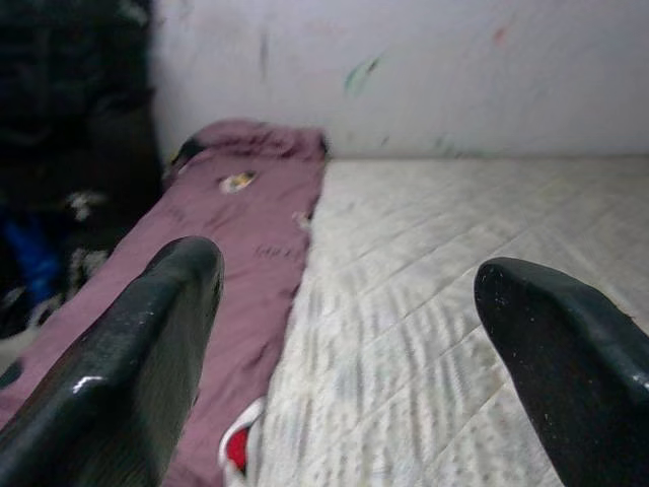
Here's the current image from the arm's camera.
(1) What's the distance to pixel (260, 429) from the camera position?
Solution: About 50.2 centimetres.
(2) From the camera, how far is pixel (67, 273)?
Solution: Depth: 113.3 centimetres.
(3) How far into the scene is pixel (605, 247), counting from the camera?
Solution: About 86.6 centimetres.
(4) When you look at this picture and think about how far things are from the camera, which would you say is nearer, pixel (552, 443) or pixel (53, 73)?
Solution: Pixel (552, 443) is closest.
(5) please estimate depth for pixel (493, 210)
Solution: Pixel (493, 210) sits about 103.1 centimetres away.
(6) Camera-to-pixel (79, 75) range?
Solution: Its depth is about 94.0 centimetres.
